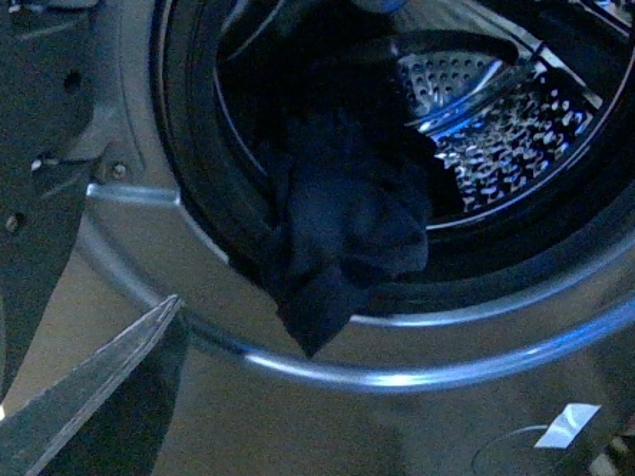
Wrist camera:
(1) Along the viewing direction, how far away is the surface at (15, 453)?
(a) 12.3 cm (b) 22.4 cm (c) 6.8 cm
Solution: c
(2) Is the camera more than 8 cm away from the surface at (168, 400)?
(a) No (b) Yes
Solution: b
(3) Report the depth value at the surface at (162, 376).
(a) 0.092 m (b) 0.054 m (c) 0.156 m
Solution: a
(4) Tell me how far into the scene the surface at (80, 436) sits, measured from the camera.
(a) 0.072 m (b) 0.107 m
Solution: a
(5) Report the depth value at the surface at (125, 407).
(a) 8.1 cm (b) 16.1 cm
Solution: a
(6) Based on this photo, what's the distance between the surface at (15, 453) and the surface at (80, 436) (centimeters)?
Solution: 0.7 cm.
